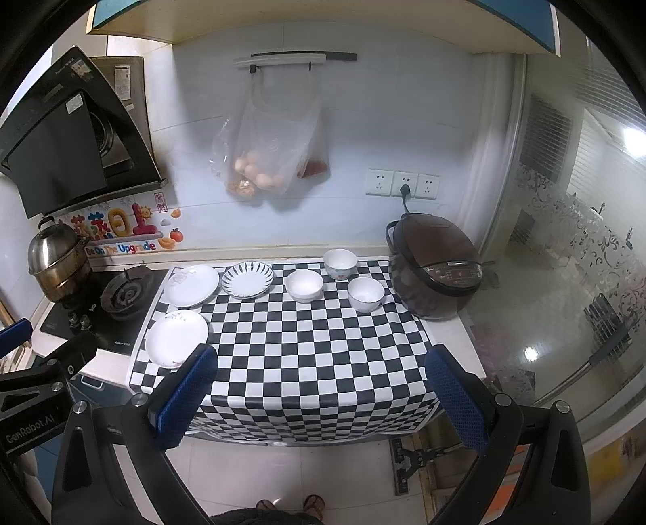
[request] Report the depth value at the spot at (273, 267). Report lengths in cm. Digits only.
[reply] 91.9
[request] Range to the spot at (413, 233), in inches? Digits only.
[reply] 28.0
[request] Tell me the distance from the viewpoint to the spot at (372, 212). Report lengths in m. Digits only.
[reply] 0.863
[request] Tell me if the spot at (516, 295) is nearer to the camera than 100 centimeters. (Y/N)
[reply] Y
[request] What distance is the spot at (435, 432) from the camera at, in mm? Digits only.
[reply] 1009
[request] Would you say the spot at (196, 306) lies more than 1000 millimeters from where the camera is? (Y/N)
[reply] N
